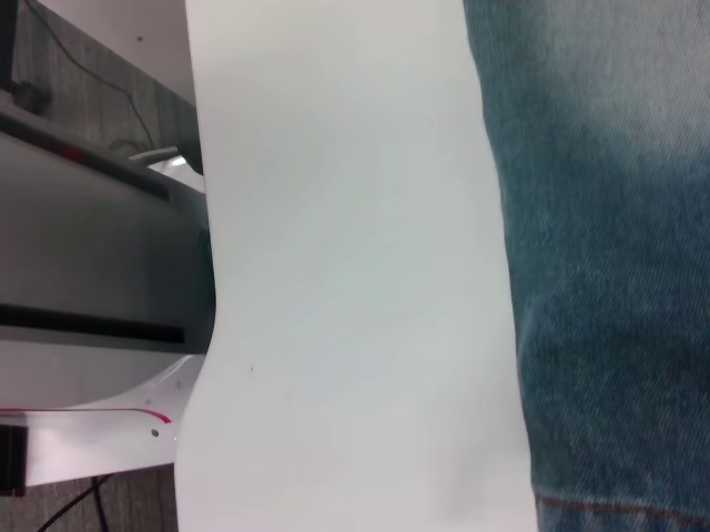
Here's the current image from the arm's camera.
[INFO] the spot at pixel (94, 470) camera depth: 79 cm
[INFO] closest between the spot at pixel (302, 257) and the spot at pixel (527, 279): The spot at pixel (527, 279)
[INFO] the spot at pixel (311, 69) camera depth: 25 cm
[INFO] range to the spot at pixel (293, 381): 24 cm
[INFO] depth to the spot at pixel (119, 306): 55 cm
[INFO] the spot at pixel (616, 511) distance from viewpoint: 19 cm
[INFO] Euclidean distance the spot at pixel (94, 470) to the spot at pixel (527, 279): 74 cm
